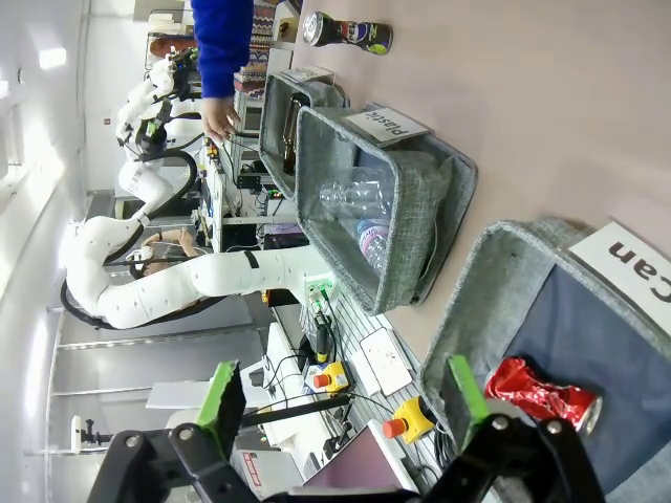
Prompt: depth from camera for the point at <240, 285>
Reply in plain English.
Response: The depth is 942 mm.

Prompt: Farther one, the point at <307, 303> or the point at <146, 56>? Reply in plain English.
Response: The point at <146, 56> is farther.

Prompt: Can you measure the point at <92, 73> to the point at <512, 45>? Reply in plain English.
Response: 5625 mm

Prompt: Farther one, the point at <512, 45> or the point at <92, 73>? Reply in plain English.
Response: The more distant is the point at <92, 73>.

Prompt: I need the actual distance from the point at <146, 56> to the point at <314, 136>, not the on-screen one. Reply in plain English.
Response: Approximately 5100 mm.

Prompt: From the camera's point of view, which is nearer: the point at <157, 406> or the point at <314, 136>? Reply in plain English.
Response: Pretty sure it's the point at <314, 136>.

